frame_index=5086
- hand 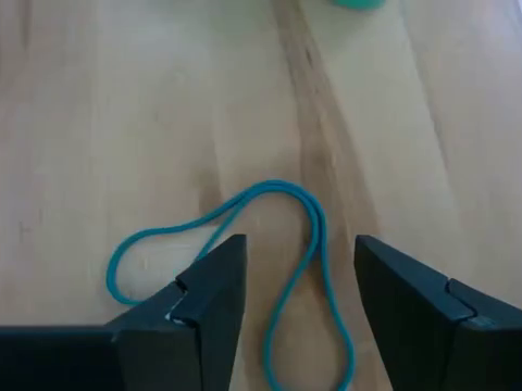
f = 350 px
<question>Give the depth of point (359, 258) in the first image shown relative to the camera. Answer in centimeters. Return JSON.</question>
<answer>{"result_cm": 10.4}</answer>
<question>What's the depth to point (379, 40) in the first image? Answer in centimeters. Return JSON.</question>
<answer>{"result_cm": 14.9}</answer>
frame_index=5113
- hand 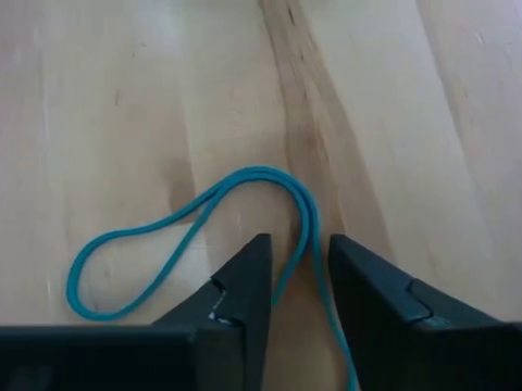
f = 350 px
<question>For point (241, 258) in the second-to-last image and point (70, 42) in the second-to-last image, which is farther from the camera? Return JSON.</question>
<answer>{"result": "point (70, 42) in the second-to-last image"}</answer>
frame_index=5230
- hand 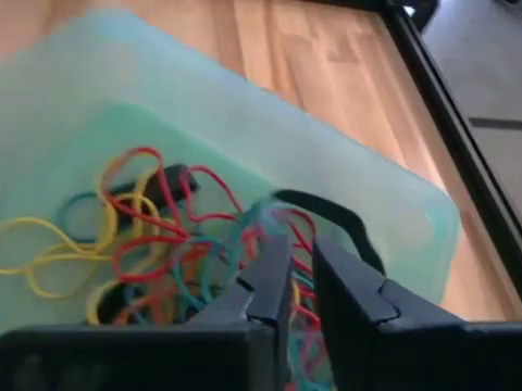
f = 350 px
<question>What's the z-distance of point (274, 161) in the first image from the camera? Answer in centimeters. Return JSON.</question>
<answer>{"result_cm": 13.7}</answer>
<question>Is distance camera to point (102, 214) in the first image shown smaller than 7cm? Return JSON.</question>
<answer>{"result": false}</answer>
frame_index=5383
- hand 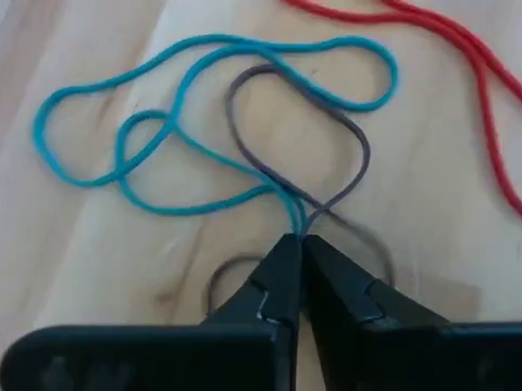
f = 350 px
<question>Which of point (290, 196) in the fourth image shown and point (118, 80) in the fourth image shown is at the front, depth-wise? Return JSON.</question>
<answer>{"result": "point (290, 196) in the fourth image shown"}</answer>
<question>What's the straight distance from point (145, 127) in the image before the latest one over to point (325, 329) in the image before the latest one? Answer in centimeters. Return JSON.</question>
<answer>{"result_cm": 21.7}</answer>
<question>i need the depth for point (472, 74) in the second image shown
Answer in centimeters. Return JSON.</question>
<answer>{"result_cm": 9.7}</answer>
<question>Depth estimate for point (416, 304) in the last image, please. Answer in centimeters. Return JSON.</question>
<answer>{"result_cm": 6.4}</answer>
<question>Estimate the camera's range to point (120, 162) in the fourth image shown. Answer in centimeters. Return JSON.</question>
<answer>{"result_cm": 12.9}</answer>
